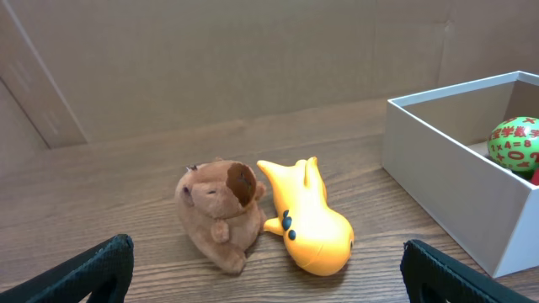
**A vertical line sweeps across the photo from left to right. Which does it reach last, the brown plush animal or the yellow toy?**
the yellow toy

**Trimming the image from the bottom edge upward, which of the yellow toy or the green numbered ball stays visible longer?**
the green numbered ball

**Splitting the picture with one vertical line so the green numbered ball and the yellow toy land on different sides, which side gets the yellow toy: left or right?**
left

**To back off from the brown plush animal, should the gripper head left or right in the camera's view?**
right

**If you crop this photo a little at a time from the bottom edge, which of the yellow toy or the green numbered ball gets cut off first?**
the yellow toy

